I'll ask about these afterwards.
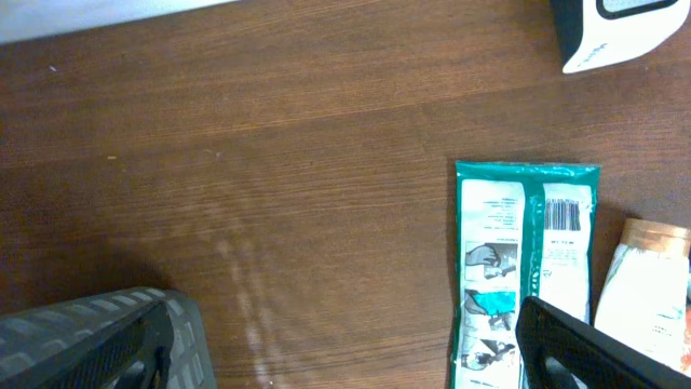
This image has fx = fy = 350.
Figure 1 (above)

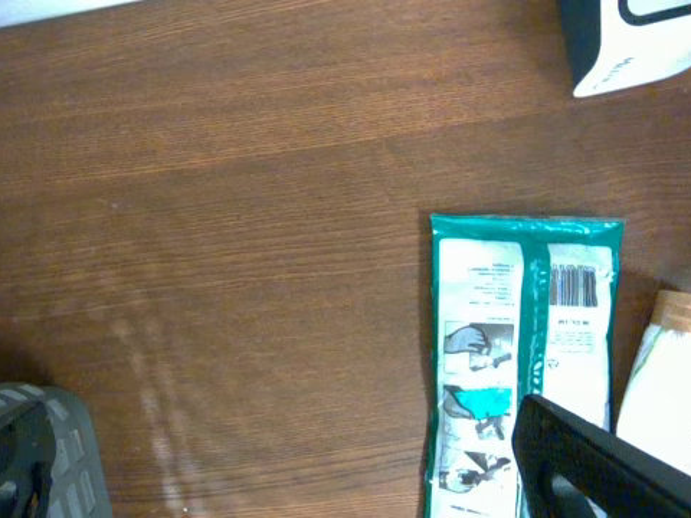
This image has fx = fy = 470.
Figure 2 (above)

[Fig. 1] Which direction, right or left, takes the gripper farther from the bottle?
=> left
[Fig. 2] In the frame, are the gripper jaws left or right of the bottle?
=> left
